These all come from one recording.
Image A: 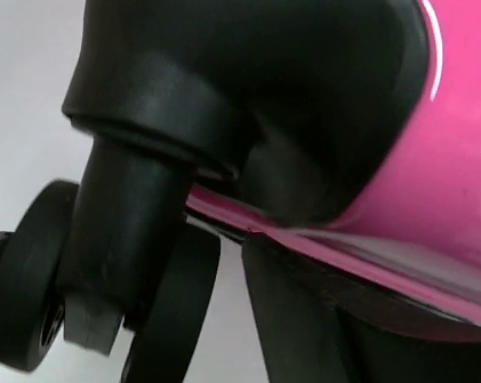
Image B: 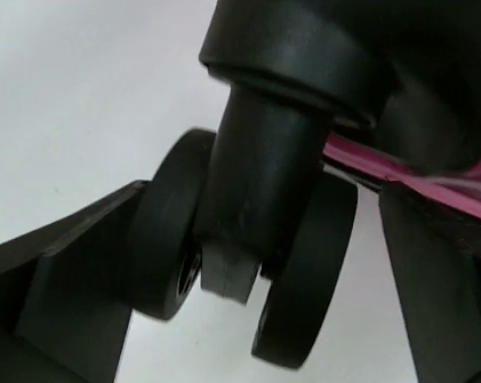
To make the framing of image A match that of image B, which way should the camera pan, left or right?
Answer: left
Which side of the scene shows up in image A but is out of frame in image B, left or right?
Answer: right
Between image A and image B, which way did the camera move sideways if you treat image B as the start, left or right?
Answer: right
